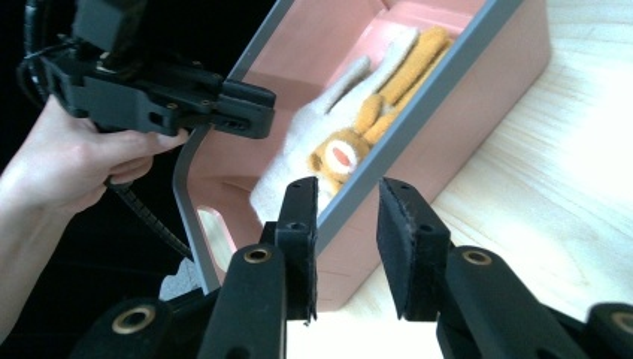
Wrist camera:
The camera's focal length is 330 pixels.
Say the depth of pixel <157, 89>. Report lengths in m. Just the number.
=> 0.207
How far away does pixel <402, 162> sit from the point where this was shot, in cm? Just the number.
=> 16.9
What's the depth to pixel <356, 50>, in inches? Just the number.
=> 12.8
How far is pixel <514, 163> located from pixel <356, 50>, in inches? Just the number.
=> 7.7
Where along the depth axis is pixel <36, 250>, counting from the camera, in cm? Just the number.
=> 24.3
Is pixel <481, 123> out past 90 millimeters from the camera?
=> Yep
